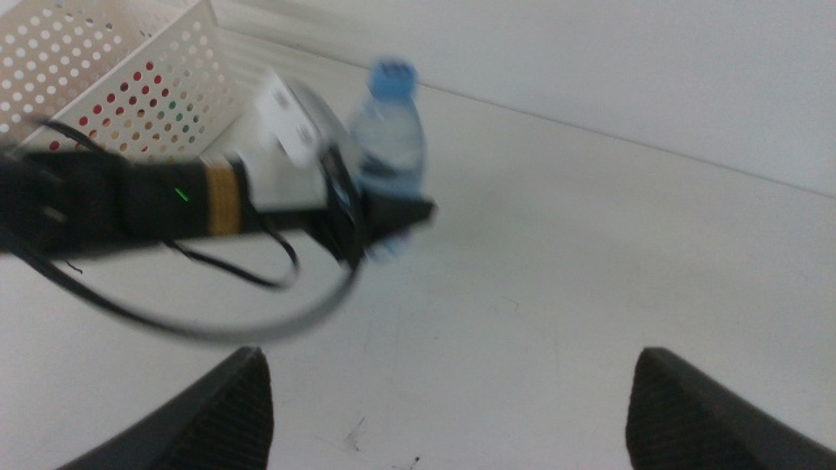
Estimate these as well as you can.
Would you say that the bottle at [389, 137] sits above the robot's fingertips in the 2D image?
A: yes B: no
A: yes
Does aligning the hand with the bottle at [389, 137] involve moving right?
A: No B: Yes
A: No
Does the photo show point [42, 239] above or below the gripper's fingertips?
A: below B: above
B: above
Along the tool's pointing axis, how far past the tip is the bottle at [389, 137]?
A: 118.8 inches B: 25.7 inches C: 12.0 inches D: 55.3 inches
C: 12.0 inches
